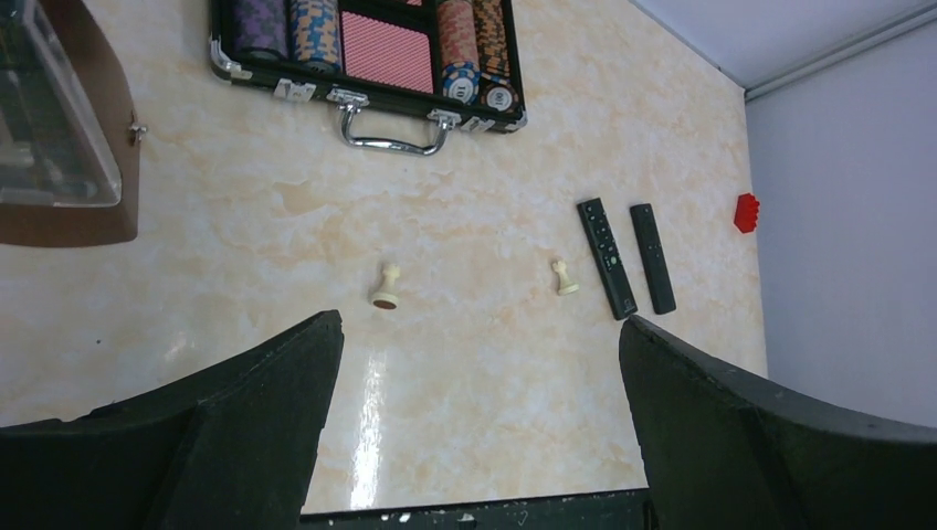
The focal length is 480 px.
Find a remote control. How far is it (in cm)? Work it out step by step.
Position in the image: (642, 212)
Endpoints: (640, 204), (666, 312)
Apparent size = √((666 − 640)² + (312 − 204)²) = 111 px
Real size ≈ 14.9 cm
Depth = focal length × real size / apparent size = 480 × 14.9 / 111 = 64.4 cm
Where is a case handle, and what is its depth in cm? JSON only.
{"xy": [349, 99], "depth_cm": 39.8}
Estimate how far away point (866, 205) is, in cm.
77.1
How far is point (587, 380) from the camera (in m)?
0.546
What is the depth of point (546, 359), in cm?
51.7
